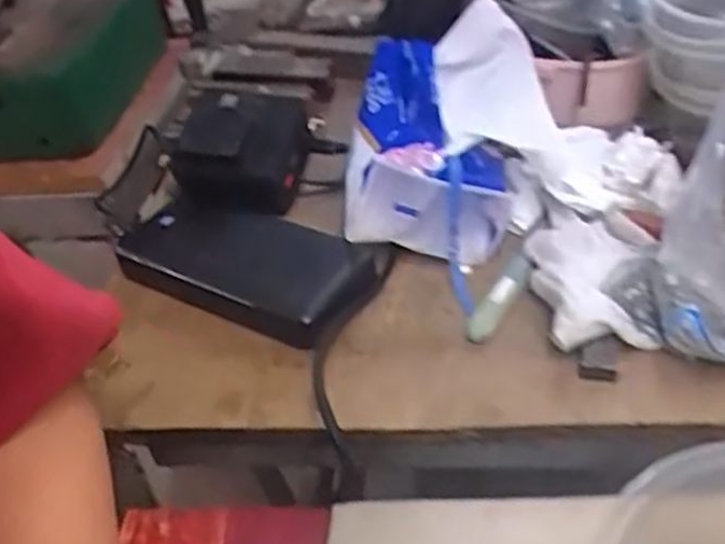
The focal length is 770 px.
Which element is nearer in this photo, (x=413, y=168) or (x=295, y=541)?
(x=295, y=541)

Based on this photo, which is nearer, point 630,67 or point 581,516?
point 581,516

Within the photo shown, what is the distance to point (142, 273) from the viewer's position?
1.554 feet

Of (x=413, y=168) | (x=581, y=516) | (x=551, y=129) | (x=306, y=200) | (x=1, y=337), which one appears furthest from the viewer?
(x=306, y=200)

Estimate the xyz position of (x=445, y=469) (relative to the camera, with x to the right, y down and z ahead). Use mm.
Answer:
(46, 109, 423)

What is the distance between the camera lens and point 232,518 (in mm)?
388

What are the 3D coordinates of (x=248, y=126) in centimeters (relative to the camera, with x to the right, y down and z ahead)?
(-7.4, -9.5, 50.2)

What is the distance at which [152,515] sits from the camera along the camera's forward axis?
1.300 ft

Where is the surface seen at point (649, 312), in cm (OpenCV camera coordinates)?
(14.6, 2.1, 38.9)

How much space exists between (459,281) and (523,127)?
12.0 cm

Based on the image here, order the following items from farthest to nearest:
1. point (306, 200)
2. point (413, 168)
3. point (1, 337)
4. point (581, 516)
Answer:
point (306, 200), point (413, 168), point (581, 516), point (1, 337)

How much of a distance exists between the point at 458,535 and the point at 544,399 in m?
0.080

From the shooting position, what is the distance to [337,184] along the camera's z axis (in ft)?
1.729

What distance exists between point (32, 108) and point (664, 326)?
0.514m

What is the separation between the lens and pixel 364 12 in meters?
0.702

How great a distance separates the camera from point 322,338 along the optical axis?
410 mm

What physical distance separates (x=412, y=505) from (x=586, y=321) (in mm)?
127

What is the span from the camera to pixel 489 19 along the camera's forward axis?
0.468m

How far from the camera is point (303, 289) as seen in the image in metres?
0.430

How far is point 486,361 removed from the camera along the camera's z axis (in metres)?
0.411

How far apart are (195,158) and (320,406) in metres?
0.199

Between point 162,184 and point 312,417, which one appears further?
point 162,184

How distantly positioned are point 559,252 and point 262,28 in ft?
1.359
